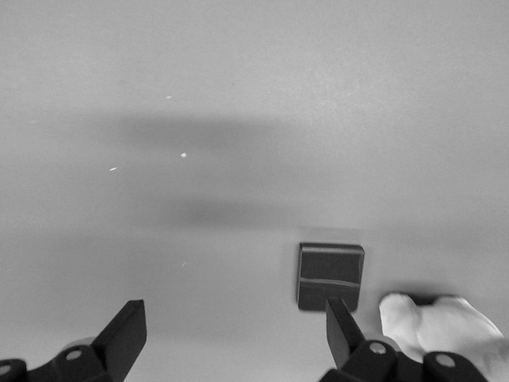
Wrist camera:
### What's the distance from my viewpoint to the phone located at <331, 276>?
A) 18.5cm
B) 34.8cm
B

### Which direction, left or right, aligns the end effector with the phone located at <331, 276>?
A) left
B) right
B

